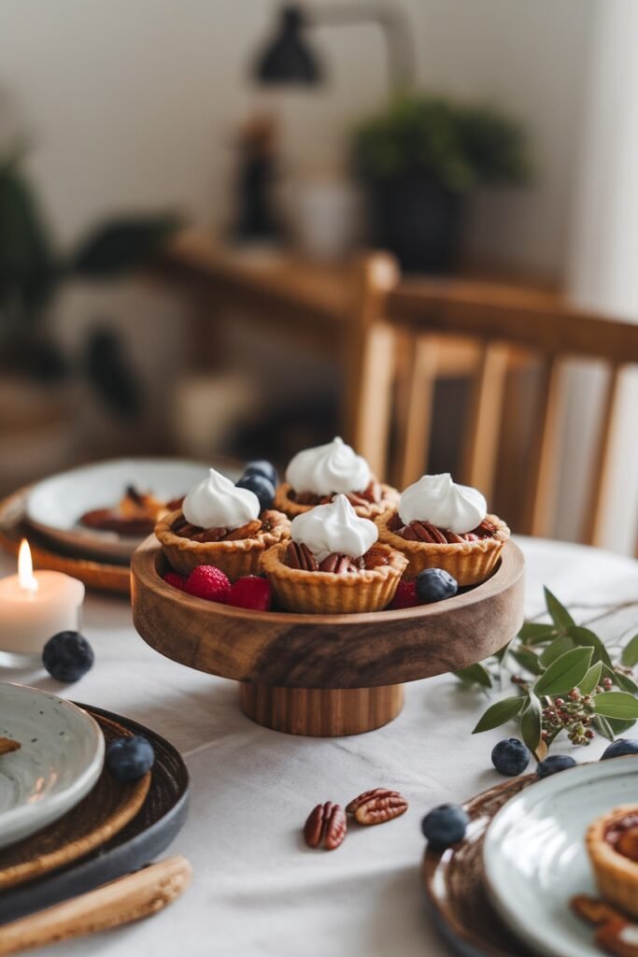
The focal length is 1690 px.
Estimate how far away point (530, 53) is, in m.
2.513
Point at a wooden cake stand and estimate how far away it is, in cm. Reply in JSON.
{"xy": [326, 645], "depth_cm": 86.2}
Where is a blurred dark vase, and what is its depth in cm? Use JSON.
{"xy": [418, 222], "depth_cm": 240.7}
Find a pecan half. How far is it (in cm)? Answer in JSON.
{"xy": [376, 806], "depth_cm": 87.8}
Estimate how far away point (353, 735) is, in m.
0.958
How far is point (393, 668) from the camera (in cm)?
87.1
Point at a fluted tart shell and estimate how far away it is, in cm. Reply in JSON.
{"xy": [333, 584], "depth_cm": 88.6}
